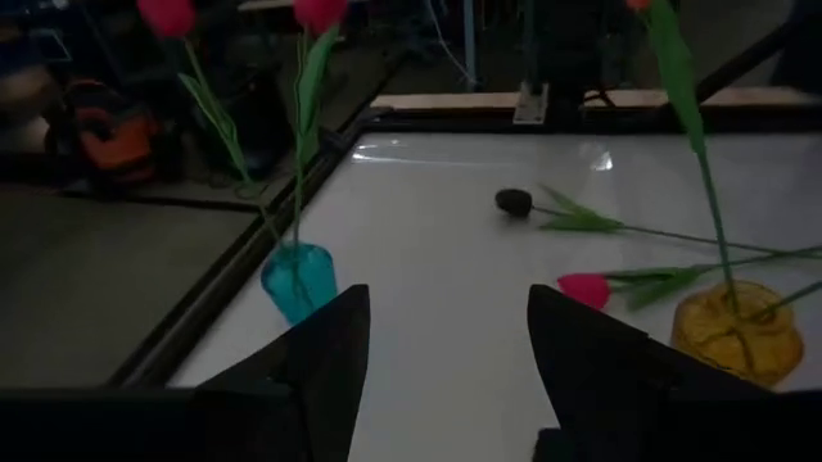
In a depth image where larger numbers mean farther from the camera, which would have the larger value, the black bud at <515, 203> or the leaf at <321, 50>?
the black bud
Which way, right or left in the camera's view, would the leaf at <321, 50> move if kicked on the side turned away from the black bud at <515, 203>?
right
Tapping the red flower at <586, 288> on its right side as the camera sees it: will that move the red flower at <586, 288> away from the leaf at <321, 50>?
no
With the gripper at the image centre, which of its sides is more likely to bump the red flower at <586, 288>, right or left?
right
Making a collage where they overlap and the real depth order is kept, which of the leaf at <321, 50> or the black bud at <515, 203> goes in front?
the leaf
